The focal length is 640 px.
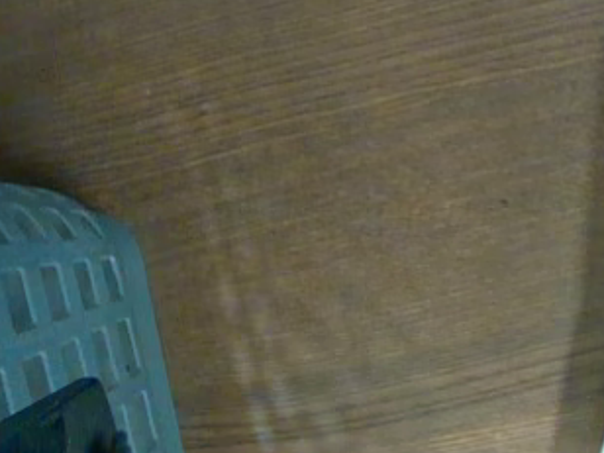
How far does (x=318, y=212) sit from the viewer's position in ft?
1.168

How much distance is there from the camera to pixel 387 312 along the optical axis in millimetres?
347

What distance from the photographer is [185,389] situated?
38.5cm

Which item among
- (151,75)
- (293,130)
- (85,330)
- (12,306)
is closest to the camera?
(12,306)

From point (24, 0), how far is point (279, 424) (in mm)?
287

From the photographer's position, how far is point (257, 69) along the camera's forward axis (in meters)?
0.362

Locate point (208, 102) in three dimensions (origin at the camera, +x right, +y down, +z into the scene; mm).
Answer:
(-51, -70, 372)

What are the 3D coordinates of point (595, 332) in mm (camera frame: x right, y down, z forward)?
(152, 56, 314)

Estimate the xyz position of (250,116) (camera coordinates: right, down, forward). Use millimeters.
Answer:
(-27, -62, 365)

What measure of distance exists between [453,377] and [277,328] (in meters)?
0.101

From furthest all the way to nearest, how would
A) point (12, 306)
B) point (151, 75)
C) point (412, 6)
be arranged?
point (151, 75)
point (412, 6)
point (12, 306)

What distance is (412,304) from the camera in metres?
0.343

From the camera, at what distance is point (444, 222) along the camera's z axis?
335mm

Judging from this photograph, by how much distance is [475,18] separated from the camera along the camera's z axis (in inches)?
12.73

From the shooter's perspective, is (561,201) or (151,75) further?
(151,75)

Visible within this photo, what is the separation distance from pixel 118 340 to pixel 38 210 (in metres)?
0.073

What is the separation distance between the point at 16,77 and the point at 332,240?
212 mm

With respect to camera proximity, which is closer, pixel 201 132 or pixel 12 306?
pixel 12 306

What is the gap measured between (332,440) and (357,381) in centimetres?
3.6

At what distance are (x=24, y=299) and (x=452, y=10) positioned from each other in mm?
239

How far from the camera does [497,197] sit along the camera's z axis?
326 mm

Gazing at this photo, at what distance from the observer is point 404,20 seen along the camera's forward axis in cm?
33.5

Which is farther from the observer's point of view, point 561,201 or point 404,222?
point 404,222
